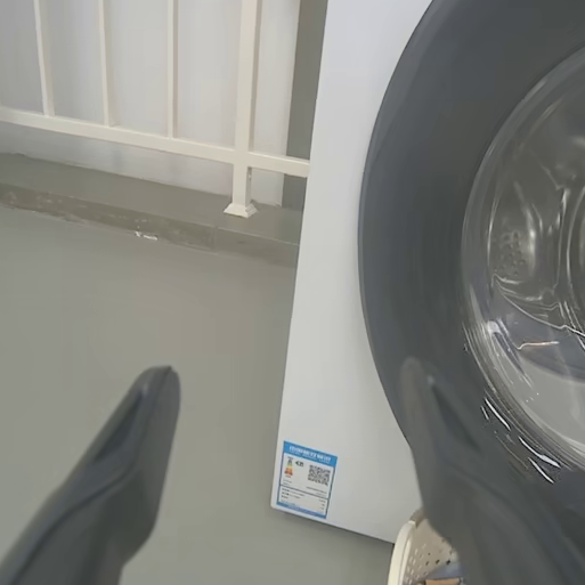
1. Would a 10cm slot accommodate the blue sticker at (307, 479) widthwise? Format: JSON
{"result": true}
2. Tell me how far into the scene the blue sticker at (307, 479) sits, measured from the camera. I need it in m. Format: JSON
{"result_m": 0.657}
